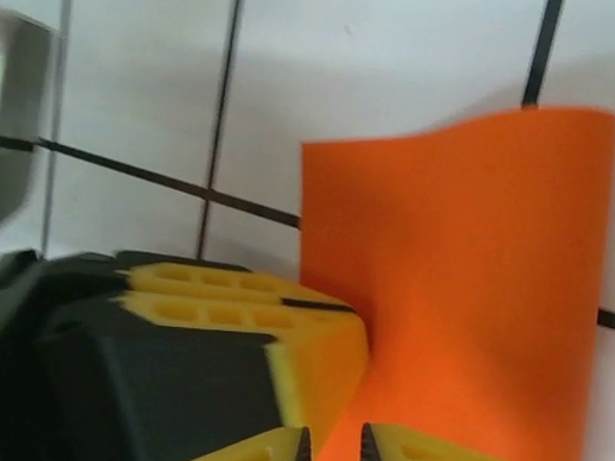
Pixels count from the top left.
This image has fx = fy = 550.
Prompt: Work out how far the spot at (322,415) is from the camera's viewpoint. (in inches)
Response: 5.1 in

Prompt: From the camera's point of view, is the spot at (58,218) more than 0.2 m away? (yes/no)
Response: yes

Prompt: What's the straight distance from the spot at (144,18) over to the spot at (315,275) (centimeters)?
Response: 11.9 cm

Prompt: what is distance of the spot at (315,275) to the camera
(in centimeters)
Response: 16.7 cm

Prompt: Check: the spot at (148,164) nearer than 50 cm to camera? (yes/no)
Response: yes

